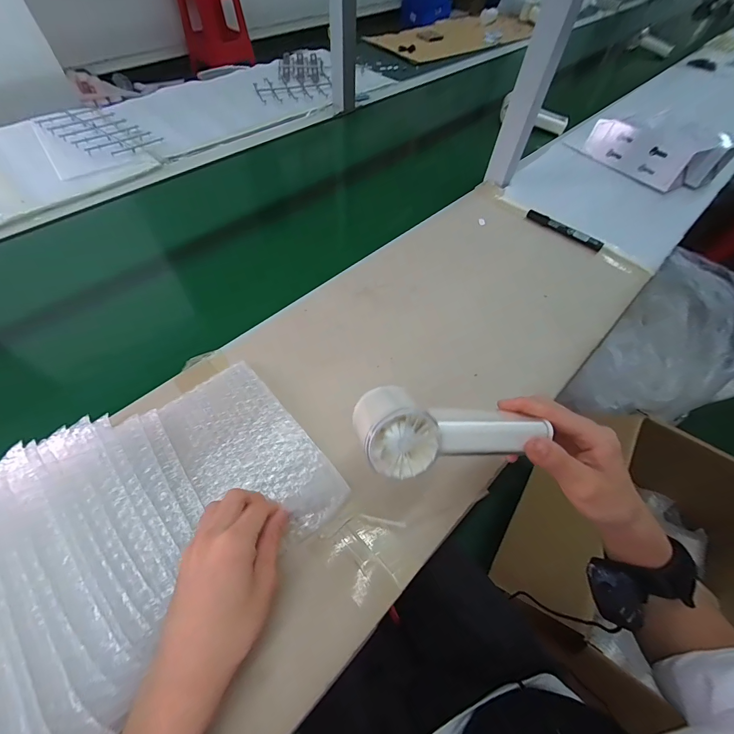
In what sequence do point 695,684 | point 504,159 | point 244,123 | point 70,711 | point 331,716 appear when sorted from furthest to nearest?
1. point 244,123
2. point 504,159
3. point 331,716
4. point 695,684
5. point 70,711

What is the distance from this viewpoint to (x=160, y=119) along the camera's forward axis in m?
0.730

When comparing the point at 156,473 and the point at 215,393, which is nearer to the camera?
the point at 156,473

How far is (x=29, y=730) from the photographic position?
192 millimetres

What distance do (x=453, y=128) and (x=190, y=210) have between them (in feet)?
2.322

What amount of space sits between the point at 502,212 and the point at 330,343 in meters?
0.394

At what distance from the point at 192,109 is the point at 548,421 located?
955 millimetres

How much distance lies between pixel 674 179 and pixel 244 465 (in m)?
0.887

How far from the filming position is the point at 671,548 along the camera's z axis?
0.968 feet

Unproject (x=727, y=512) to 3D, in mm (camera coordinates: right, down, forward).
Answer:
(863, 349, 815)

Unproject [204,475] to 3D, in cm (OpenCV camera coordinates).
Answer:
(-16.1, 10.8, 33.7)

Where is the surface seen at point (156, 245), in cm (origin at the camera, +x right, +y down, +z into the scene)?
(-58.6, -33.9, 94.8)

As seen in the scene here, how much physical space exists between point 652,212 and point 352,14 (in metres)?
0.713

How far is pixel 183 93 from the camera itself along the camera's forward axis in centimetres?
79.6

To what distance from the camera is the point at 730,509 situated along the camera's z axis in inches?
31.65

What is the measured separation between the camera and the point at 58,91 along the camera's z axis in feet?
2.944

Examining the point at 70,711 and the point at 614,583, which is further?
the point at 614,583

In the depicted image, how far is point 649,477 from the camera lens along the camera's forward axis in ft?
2.988

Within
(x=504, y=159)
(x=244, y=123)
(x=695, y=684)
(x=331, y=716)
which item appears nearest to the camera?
(x=695, y=684)

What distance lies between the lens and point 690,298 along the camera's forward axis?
0.882m

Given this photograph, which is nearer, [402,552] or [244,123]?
[402,552]

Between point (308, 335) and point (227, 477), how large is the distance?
0.211 m

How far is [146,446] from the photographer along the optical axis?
13.29 inches
